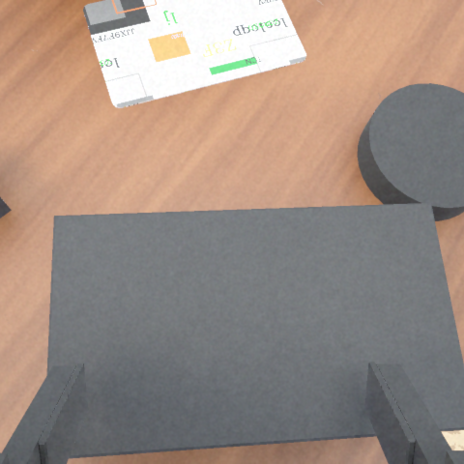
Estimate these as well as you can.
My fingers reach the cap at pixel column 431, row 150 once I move 7.9 centimetres right, 3.9 centimetres up and 9.7 centimetres forward.
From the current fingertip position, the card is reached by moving 1.7 centimetres left, 7.9 centimetres up and 13.6 centimetres forward.
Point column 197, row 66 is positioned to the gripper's left.
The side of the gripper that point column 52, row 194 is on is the left.
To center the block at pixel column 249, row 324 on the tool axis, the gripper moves 0.6 centimetres right and 0.5 centimetres up.
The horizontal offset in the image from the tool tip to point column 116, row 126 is 4.4 centimetres left.
